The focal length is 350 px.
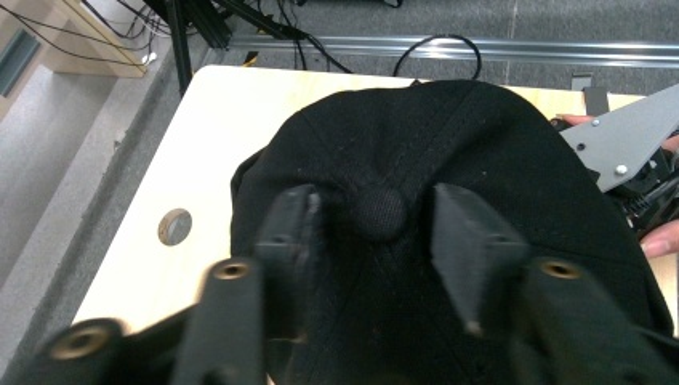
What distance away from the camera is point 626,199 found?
229 millimetres

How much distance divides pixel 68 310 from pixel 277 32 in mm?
1221

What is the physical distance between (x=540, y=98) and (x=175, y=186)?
45.9 centimetres

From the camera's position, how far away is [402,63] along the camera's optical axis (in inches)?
47.61

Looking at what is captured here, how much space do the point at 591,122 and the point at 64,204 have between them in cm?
163.3

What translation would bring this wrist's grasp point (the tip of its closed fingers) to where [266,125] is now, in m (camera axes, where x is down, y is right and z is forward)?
(-0.096, -0.107, 0.348)

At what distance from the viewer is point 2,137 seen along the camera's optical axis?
1.547 metres

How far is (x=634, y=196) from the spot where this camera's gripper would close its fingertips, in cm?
21.5

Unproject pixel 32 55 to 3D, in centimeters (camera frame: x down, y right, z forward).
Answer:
(-44.2, -98.8, 111.2)

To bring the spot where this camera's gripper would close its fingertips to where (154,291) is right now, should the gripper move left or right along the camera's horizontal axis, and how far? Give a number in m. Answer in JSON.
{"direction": "left", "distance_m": 0.230}

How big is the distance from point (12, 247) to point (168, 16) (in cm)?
104.4

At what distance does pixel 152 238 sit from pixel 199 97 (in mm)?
211

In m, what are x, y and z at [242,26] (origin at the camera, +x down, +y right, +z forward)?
(-0.696, -0.408, 1.450)

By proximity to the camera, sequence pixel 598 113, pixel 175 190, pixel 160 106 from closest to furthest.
pixel 598 113, pixel 175 190, pixel 160 106

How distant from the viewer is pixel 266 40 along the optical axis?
1.384 metres

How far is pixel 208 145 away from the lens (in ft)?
1.547

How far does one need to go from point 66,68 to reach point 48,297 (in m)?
1.033

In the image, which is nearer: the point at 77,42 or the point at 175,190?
the point at 175,190

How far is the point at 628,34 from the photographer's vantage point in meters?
1.048

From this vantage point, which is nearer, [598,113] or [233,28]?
[598,113]

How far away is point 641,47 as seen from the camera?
3.340 ft

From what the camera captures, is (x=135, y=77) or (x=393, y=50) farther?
(x=135, y=77)

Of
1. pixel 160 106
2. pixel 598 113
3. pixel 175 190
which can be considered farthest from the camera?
pixel 160 106

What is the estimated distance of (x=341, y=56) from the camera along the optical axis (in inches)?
50.68

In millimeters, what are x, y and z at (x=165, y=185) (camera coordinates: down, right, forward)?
(-10, -234, 465)

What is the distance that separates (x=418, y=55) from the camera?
3.963 ft

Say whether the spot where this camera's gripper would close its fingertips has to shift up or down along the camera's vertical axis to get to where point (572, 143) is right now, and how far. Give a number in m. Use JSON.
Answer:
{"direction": "up", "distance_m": 0.041}
